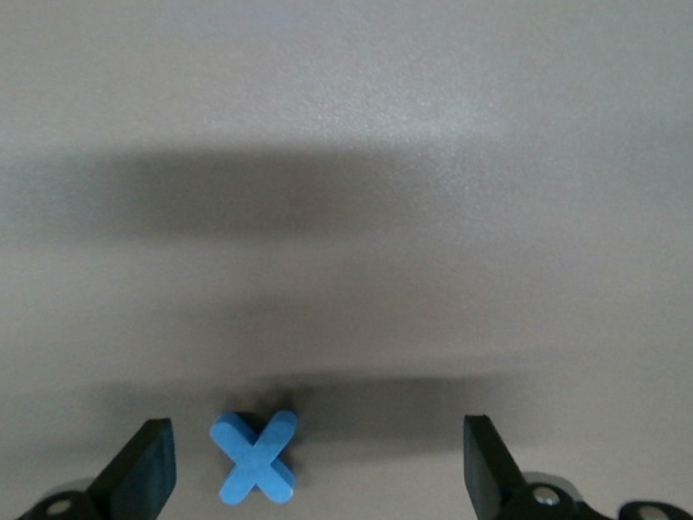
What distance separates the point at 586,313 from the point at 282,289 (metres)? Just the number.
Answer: 0.106
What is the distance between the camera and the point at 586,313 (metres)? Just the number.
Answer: 0.171
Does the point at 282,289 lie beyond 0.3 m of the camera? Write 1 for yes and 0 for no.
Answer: 0
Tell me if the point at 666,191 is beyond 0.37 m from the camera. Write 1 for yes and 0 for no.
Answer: 0
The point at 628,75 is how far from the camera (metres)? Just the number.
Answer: 0.154
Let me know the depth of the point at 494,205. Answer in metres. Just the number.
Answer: 0.163
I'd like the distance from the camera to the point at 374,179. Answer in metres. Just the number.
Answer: 0.161
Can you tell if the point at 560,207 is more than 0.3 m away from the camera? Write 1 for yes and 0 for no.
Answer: 0
